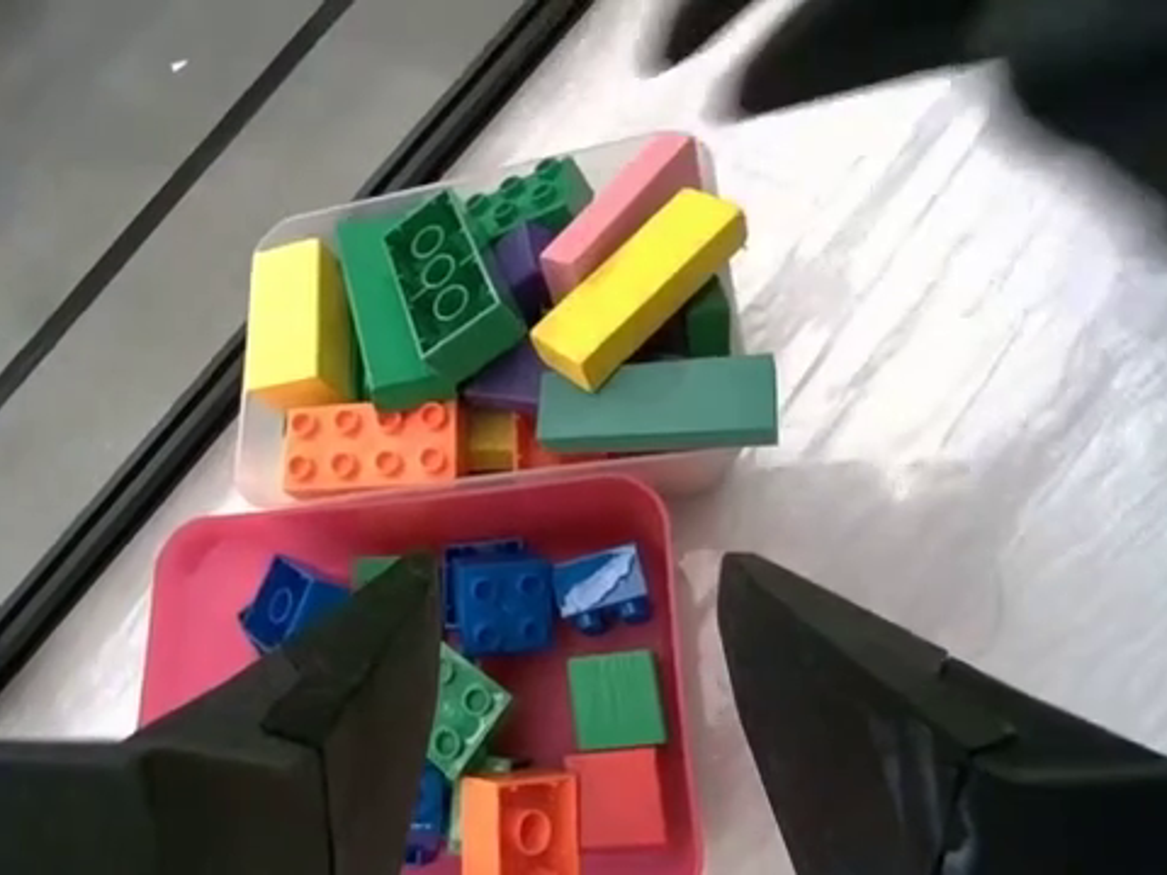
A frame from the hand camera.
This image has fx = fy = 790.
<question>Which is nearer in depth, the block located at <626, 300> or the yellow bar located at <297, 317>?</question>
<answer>That would be the block.</answer>
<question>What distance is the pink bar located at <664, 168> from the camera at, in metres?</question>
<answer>Looks like 0.272 m.</answer>
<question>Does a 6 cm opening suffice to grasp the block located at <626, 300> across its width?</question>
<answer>yes</answer>
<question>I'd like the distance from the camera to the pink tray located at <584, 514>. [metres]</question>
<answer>I'd say 0.273 m.</answer>
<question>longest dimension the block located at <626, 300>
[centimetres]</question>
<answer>Best guess, 7.7 cm.</answer>
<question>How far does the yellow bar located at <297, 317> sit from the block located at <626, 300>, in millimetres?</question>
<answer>About 128 mm.</answer>
